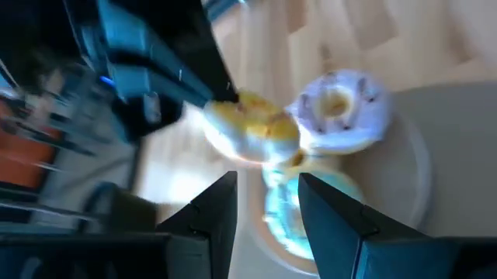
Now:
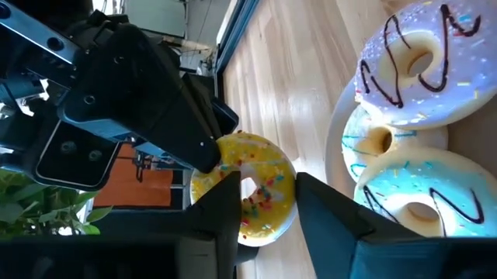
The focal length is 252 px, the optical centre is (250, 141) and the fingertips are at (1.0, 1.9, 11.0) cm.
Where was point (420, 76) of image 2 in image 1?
[338, 117]
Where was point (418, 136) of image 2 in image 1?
[325, 159]
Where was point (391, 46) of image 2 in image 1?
[326, 91]
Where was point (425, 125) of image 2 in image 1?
[333, 151]
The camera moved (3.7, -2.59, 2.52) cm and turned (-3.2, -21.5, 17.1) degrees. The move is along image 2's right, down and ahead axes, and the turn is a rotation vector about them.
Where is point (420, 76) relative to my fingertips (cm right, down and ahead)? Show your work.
Match in image 1: (338, 117)
Lens distortion: small
With the camera's turn undone = (338, 117) rotated by (3.2, 21.5, -17.1) degrees = (450, 48)
Shift in x = 450 − 420 = 30 px
Pixels from centre = 450 − 250 = 200 px
Depth = (focal length × move right − pixels from centre × move ahead) ÷ shift = (252 × 3.7 − 200 × 2.52) ÷ 30 = (932.4 − 504) ÷ 30 = 428.4 ÷ 30 = 14.3 cm
Right of the camera ≈ 9.8 cm
Down from the camera ≈ -3.8 cm
From the fingertips = (right, down, depth) − fingertips = (9.8, -3.8, 14.3) − (1.0, 1.9, 11.0) = (8.8, -5.7, 3.3) cm
Would closing now pinch that exact spot? no
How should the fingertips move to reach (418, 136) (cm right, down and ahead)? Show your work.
Match in image 1: (325, 159)
Lens distortion: small
With the camera's turn undone = (325, 159) rotated by (3.2, 21.5, -17.1) degrees = (446, 103)
Shift in y = 103 − 136 = -33 px
Pixels from centre = 103 − 141 = -38 px
Depth = (focal length × move down − pixels from centre × move ahead) ÷ shift = (252 × (-2.59) − (-38) × 2.52) ÷ (-33) = (-652.68 − (-95.76)) ÷ (-33) = -556.92 ÷ (-33) = 16.9 cm
Right of the camera = (x − centre x) × depth ÷ focal length = (418 − 250) × 16.9 ÷ 252 = 11.3 cm
Down from the camera = (y − centre y) × depth ÷ focal length = (136 − 141) × 16.9 ÷ 252 = -0.3 cm
From the fingertips = (right, down, depth) − fingertips = (11.3, -0.3, 16.9) − (1.0, 1.9, 11.0) = (10.3, -2.2, 5.9) cm
Would closing now pinch that exact spot? no
